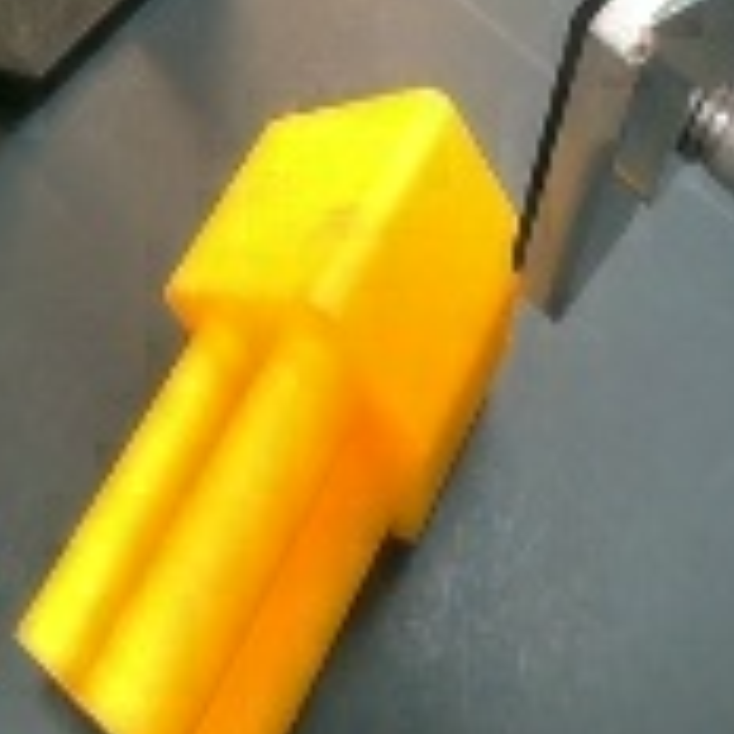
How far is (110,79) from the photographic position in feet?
0.863

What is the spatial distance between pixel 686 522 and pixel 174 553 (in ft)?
0.393

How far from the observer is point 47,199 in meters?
0.248

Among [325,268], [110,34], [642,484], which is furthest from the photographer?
[110,34]

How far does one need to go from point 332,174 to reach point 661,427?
97 millimetres

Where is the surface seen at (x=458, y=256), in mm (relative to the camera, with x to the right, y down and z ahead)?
(17, -16, 183)

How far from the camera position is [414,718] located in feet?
0.689

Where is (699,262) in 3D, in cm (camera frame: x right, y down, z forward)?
(8.3, -2.0, 25.5)

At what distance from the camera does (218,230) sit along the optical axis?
0.691ft

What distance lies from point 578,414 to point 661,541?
2.7 centimetres

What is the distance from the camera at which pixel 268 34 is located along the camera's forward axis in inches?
10.75

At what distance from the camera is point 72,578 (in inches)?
7.29

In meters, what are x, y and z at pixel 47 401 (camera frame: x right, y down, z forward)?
(-0.075, 0.006, 0.228)

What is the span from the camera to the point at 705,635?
0.221 metres

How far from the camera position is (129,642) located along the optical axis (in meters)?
0.162

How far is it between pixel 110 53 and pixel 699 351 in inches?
6.48

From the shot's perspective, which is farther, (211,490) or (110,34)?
(110,34)

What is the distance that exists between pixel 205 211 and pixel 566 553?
0.348ft

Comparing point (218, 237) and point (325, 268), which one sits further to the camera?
point (218, 237)

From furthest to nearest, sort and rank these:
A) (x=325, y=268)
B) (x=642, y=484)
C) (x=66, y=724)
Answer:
(x=642, y=484), (x=66, y=724), (x=325, y=268)

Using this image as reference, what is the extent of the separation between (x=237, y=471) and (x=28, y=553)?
0.229ft

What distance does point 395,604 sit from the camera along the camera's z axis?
0.715 feet
